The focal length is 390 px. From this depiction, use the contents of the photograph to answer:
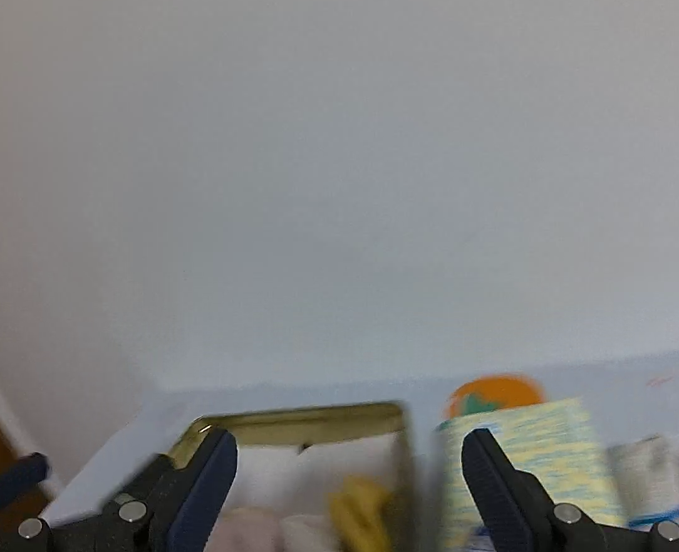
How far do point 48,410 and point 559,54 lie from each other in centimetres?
88.6

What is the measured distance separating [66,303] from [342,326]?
1.258 feet

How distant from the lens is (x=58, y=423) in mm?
553

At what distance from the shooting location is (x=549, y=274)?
0.873ft

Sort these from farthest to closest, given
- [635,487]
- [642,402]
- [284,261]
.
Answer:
1. [284,261]
2. [642,402]
3. [635,487]

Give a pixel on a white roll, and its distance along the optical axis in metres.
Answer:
(651, 478), 0.142 metres

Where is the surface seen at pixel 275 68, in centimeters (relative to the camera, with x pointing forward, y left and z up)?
(26.1, 4.7, 16.1)

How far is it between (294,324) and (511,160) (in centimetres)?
23.2

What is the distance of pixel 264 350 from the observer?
14.59 inches

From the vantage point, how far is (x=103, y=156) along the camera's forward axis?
1.068 feet

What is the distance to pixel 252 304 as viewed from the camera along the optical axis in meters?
0.352

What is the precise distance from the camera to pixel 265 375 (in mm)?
382

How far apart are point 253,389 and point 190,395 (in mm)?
93

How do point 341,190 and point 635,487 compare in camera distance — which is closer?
point 635,487

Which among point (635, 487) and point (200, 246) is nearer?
point (635, 487)

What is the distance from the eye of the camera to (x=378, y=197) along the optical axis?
0.928 feet

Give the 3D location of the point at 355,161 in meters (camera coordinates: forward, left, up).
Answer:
(0.277, -0.012, 0.086)

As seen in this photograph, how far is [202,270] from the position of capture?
35.1cm

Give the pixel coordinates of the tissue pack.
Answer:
[550,459]
